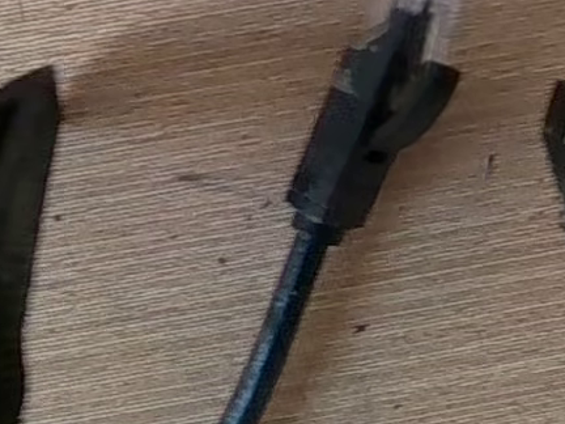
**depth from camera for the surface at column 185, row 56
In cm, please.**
Close to 12.4 cm.

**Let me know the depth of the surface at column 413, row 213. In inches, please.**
Approximately 5.3 in.

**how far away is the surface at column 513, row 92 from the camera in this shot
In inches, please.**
I'd estimate 5.1 in.

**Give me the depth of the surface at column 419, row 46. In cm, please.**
11.8 cm.

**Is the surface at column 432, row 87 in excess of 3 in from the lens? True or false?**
true

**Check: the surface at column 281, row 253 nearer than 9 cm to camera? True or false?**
false

